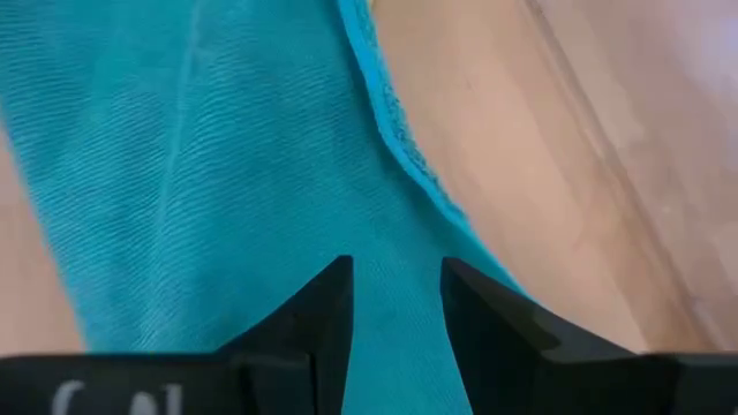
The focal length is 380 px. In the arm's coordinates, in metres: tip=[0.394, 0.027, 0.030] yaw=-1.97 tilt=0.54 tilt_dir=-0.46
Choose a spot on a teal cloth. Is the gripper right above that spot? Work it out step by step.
Teal cloth: pixel (208, 173)
Where the gripper would land: (393, 269)
Gap right in the image ≈ -0.070 m
Gap up in the image ≈ 0.035 m
Image right, in the arm's axes = (cos(yaw), sin(yaw)) = (cos(-1.97), sin(-1.97)) = (-0.389, -0.921)
Image up, in the arm's axes = (-sin(yaw), cos(yaw)) = (0.921, -0.389)
Move = gap right * image right + gap up * image up = -0.070 * (-0.389, -0.921) + 0.035 * (0.921, -0.389) = (0.059, 0.051) m
Target = tip + move = (0.394, 0.027) + (0.059, 0.051) = (0.453, 0.078) m
Distance to move = sqrt(0.059^2 + 0.051^2) = 0.078 m
Lined up (within 0.02 m)? 0.078 >= 0.02, so no
